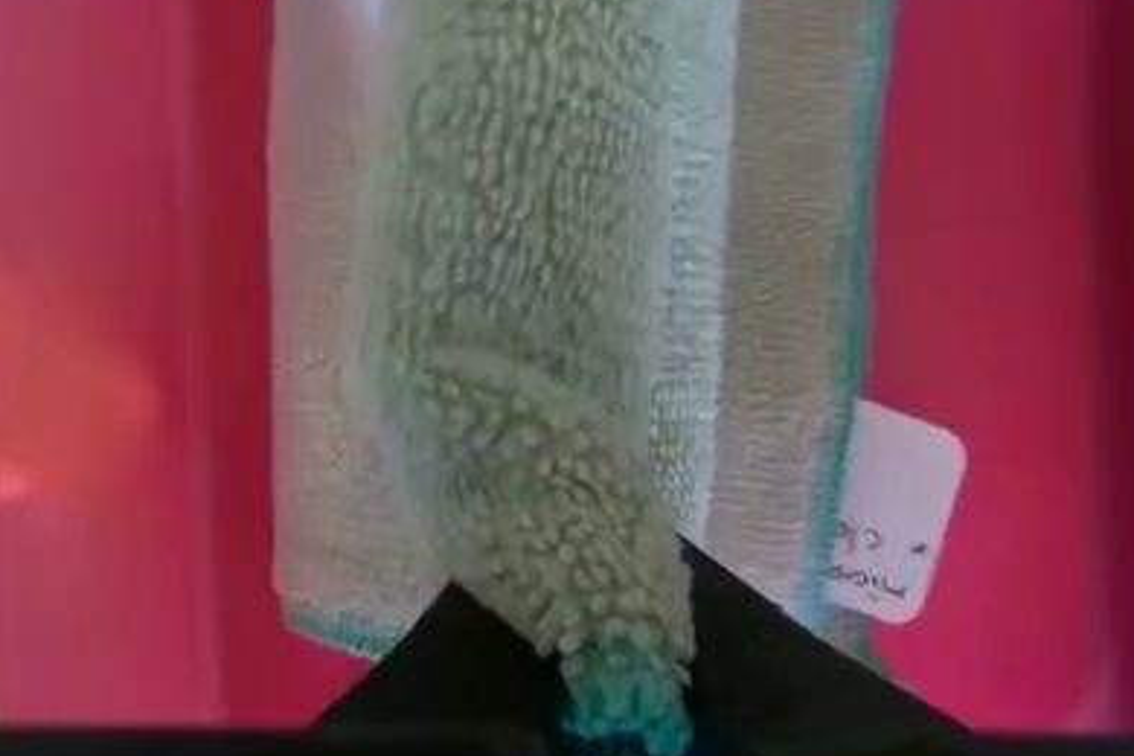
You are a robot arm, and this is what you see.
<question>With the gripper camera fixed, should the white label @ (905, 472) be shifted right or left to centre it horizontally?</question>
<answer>Left</answer>
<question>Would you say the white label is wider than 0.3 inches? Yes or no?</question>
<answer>Yes</answer>
